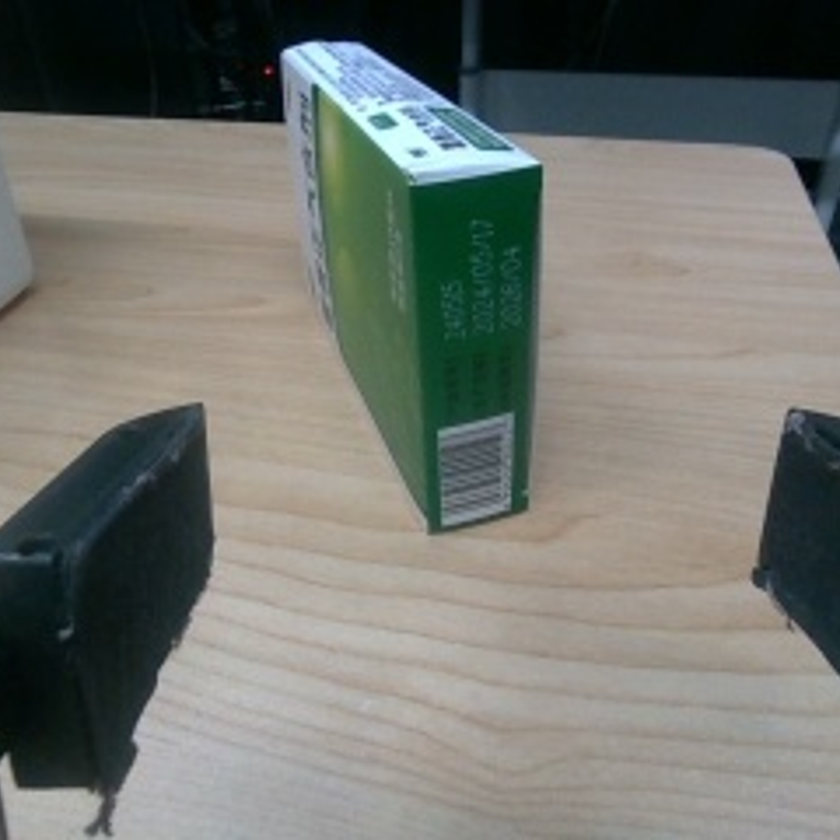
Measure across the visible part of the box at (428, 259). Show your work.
Actual span ≈ 11.6 cm
Endpoints: (403, 76), (465, 523)
Span in the image = √((465 - 403)² + (523 - 76)²) = 451 px
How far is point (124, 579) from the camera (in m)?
0.071
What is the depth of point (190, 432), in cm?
8.9
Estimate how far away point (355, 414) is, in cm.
23.8
